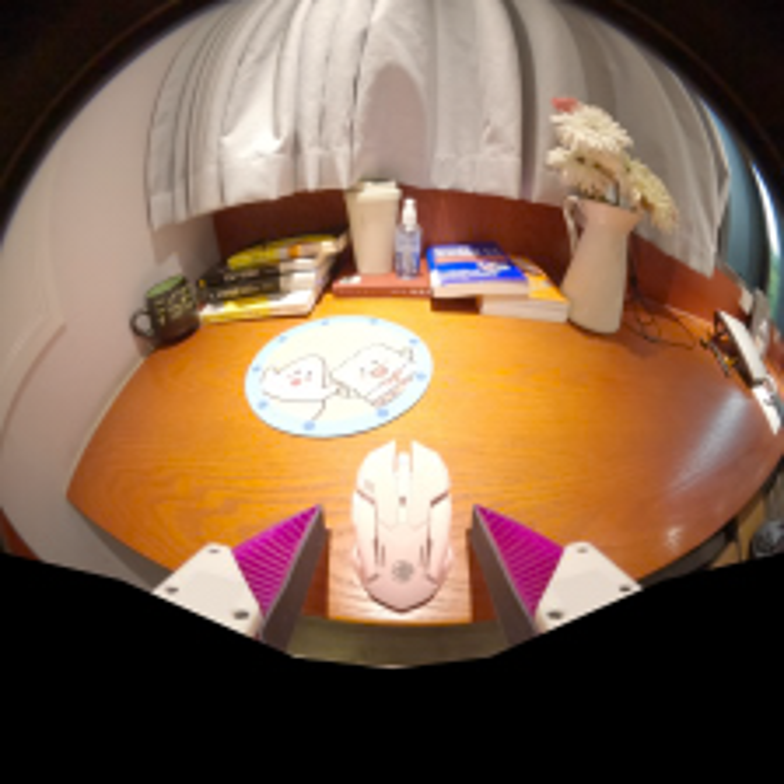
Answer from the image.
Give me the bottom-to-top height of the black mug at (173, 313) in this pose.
Its top is 9.7 cm up.
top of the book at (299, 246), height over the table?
Its top is 9.6 cm up.
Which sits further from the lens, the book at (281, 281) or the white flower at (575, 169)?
The book is further away.
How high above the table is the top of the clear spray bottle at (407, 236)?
It reaches 14.4 cm.
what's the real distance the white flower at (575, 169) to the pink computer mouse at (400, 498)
About 44.6 cm.
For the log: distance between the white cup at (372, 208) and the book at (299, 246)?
Straight line: 13.3 cm.
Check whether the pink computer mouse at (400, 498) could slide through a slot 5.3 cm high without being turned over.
Yes.
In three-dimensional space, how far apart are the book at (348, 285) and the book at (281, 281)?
Estimated: 10.9 cm.
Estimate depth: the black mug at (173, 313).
Its depth is about 37.7 cm.
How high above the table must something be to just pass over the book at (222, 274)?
Its top is 7.4 cm up.
